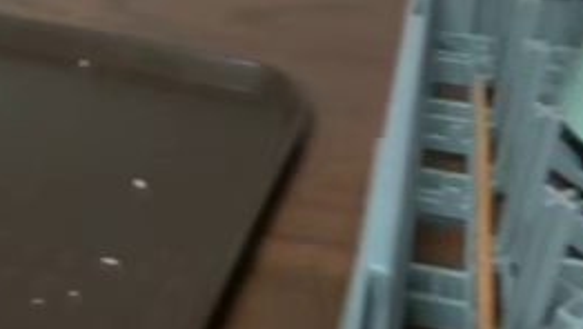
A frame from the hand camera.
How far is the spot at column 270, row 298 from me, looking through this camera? 32.4 cm
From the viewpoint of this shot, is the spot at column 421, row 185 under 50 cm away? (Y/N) Y
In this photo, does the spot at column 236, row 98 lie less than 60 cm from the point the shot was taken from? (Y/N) Y
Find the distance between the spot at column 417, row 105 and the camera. 27.9 cm
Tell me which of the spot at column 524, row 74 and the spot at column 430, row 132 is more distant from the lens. the spot at column 430, row 132
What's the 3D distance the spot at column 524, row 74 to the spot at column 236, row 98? 17.7 cm
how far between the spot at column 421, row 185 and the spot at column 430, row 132 5.1 cm
